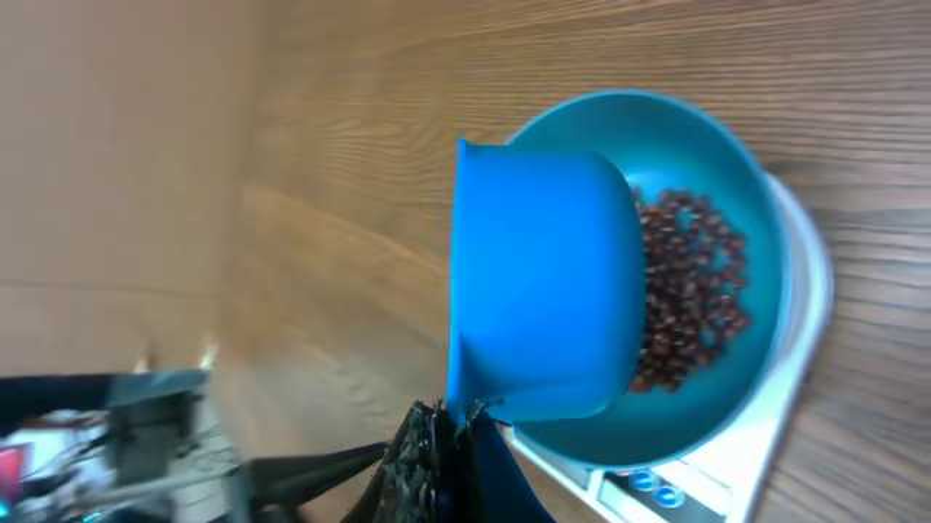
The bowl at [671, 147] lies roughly 19.0 cm from the fingertips.
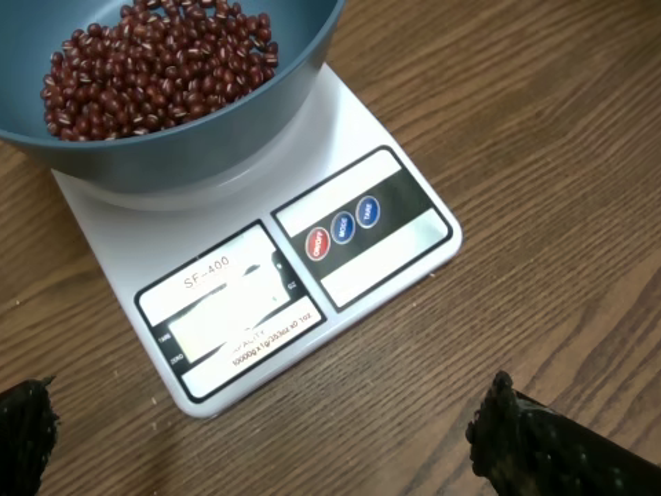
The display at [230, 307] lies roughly 10.5 cm from the fingertips.
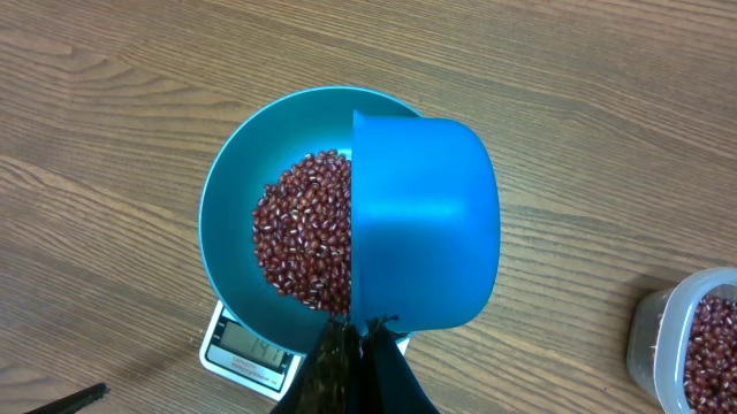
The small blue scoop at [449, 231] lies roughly 4.0 cm from the fingertips.
